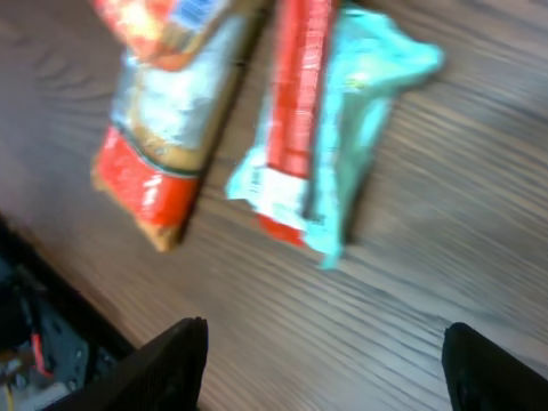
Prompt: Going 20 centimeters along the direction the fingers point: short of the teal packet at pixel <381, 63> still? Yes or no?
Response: no

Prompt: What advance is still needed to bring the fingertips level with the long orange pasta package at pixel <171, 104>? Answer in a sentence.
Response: Ignoring sideways offset, the long orange pasta package at pixel <171, 104> is ahead of the fingertips along the approach axis by 14.4 centimeters.

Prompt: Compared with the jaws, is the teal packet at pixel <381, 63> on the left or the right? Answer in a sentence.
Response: From the hand's current position, the teal packet at pixel <381, 63> is to the right.

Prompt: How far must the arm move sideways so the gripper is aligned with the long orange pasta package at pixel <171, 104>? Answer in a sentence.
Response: The sideways correction needed to align the end effector with the long orange pasta package at pixel <171, 104> is 8.9 centimeters left.

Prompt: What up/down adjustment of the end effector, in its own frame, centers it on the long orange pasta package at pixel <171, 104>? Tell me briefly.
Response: It's 3.5 centimeters up.

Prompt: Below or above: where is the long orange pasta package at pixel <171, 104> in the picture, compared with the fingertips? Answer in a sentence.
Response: The long orange pasta package at pixel <171, 104> appears above the fingertips in the picture.

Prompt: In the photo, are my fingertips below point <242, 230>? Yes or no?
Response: Yes.

